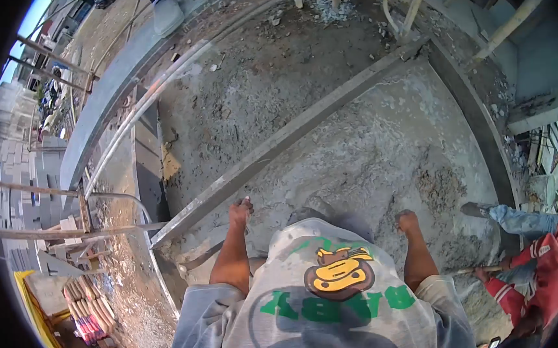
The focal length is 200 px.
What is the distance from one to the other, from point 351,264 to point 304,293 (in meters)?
0.10

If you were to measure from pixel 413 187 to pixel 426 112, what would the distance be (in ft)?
1.55

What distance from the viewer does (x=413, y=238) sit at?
43.2 cm

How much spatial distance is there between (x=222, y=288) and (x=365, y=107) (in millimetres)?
1097

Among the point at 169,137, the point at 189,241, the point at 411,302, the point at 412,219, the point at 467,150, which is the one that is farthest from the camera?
the point at 169,137

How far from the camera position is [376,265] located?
0.27 metres

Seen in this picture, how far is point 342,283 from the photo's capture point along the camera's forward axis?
23.9 cm

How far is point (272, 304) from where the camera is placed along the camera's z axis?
0.681ft

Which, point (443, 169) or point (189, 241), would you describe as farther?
point (189, 241)

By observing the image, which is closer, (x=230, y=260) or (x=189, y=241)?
(x=230, y=260)

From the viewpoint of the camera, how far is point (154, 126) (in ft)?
4.68

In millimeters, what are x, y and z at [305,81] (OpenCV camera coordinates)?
(172, -614, 1230)

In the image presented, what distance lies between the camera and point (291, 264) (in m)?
0.29

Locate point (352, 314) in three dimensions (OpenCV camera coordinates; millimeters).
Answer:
(78, 158, 172)

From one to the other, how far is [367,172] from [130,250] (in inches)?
86.06

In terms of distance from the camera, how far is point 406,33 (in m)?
0.70

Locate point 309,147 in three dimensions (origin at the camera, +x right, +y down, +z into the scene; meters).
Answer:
(0.174, -0.151, 1.136)

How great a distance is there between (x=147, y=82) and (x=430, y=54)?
2.33 m

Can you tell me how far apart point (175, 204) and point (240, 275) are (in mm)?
1241

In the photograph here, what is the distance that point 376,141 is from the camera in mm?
1029

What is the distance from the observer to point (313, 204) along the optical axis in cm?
117.9

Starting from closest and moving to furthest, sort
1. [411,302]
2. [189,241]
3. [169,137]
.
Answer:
[411,302], [189,241], [169,137]

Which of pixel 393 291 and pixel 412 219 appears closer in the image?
pixel 393 291
